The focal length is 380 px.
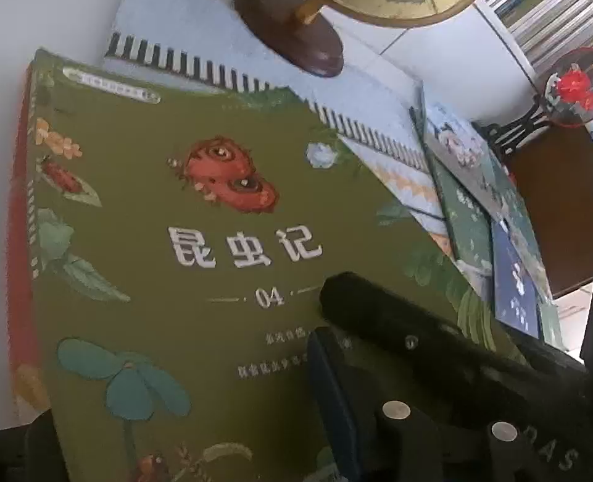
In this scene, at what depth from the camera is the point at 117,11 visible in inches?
8.55

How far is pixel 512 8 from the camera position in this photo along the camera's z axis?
1.678 feet

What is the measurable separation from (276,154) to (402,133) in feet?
0.908

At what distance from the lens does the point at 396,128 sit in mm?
413

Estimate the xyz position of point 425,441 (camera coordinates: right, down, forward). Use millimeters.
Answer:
(28, 41, 68)

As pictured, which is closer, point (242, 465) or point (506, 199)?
point (242, 465)

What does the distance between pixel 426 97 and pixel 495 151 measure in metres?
0.319

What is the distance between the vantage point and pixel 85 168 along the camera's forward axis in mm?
115

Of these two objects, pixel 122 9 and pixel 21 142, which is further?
pixel 122 9

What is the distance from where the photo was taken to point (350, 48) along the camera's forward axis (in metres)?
0.448

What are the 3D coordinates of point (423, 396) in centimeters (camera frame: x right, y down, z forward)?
(4.2, 4.9, 11.0)

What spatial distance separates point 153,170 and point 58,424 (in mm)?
103

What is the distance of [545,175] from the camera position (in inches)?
29.78

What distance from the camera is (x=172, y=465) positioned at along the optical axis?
0.071 meters

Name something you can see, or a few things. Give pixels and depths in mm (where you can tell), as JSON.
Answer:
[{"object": "red book", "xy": [20, 228]}, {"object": "green picture book", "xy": [173, 259], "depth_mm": 118}]

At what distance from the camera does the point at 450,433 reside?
0.074 metres

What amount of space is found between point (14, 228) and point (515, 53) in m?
0.741
